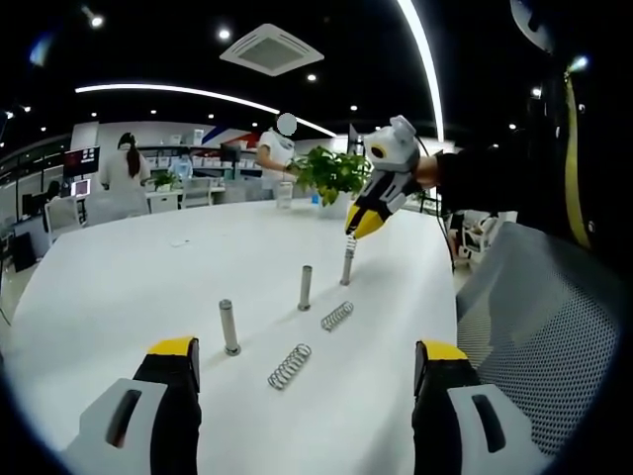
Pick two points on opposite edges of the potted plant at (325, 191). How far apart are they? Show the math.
Physical size ≈ 28.7 cm
Opposite edges: (320, 213), (334, 152)
Apparent size = √((334 - 320)² + (213 - 152)²) = 63 px
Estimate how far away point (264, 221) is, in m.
0.797
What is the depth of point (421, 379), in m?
0.075
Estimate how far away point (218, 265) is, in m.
0.365
